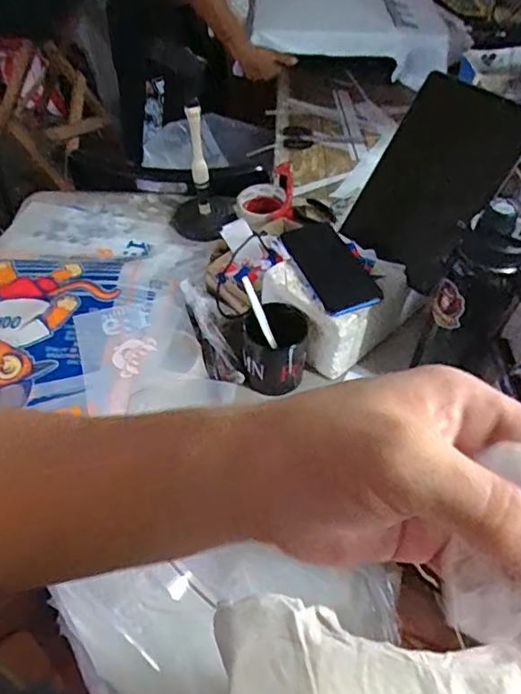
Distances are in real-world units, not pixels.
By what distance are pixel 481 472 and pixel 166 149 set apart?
124.9 cm

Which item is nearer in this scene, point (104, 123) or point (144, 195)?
point (144, 195)

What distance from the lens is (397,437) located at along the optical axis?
0.542 feet

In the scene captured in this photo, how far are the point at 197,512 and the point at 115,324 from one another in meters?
0.630

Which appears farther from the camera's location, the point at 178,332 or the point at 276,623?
the point at 178,332

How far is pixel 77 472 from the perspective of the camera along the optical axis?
0.779 ft

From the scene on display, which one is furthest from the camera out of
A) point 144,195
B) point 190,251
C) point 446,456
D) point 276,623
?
point 144,195

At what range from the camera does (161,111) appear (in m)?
1.542

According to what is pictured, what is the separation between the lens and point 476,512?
0.522ft

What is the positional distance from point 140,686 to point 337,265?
0.619 metres

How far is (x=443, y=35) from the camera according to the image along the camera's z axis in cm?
134.1

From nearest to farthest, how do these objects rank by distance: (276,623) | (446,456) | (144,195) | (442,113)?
1. (446,456)
2. (276,623)
3. (442,113)
4. (144,195)

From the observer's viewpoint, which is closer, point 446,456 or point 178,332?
point 446,456

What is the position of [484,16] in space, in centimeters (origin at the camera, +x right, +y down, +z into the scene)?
(72.1, -106.5, 180.4)

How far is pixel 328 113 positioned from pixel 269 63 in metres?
0.179

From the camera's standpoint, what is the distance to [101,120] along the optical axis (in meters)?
2.445

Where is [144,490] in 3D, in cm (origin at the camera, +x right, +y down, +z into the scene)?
(-4.7, 5.8, 22.6)

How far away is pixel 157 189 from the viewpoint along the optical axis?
1.073 m

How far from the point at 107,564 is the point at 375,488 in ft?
0.497

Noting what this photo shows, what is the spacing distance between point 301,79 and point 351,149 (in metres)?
0.306

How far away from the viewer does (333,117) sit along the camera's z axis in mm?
1285

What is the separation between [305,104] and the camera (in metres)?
1.391

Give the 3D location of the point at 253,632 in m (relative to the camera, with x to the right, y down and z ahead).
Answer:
(-0.006, 0.227, 0.450)
